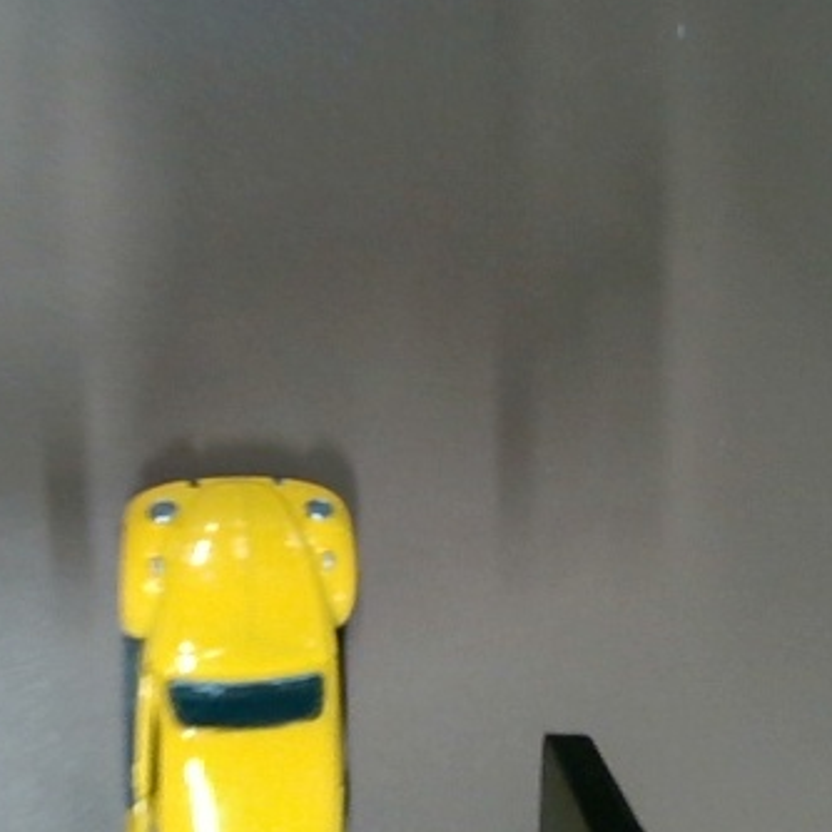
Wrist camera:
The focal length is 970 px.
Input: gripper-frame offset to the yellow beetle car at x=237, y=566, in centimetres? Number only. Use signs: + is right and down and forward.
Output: [-0.6, -2.7, 2.0]
